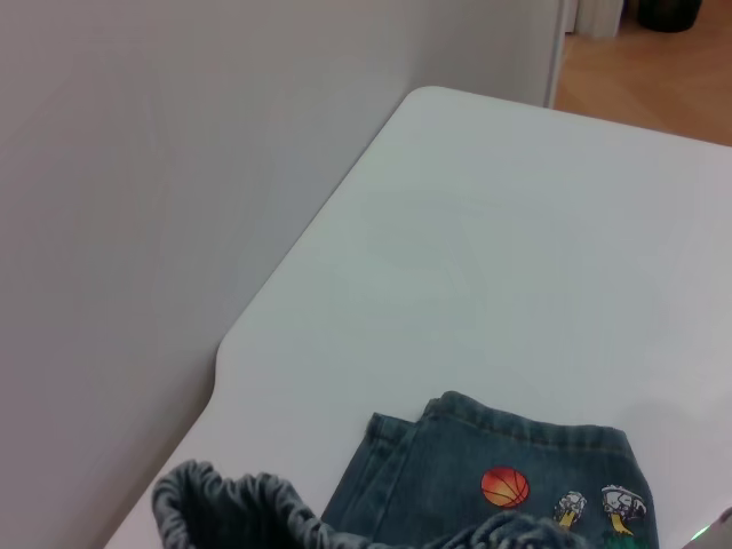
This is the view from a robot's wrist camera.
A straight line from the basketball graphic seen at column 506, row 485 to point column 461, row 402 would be 2.6 inches long.
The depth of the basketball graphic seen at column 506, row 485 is 17.0 inches.
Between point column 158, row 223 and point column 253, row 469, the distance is 6.8 inches.
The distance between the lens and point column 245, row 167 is 19.3 inches.
